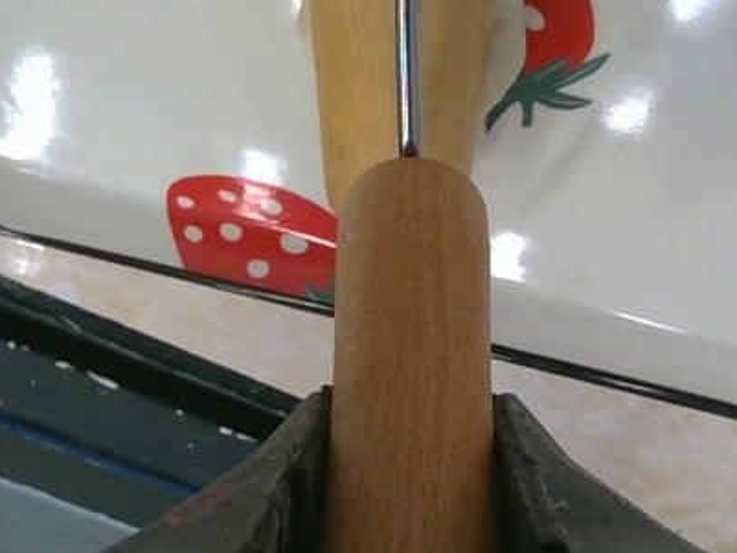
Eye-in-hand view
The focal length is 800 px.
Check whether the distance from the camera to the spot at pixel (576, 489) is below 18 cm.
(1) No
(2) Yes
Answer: (2)
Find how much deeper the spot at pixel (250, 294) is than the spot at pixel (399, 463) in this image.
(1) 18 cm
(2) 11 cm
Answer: (1)
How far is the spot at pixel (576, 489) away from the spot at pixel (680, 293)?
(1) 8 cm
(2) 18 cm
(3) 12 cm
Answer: (2)
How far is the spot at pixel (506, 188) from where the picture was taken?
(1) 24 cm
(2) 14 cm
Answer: (1)
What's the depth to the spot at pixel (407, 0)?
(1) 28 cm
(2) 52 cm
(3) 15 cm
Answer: (3)
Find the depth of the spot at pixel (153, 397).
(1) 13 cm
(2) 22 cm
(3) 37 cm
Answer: (3)
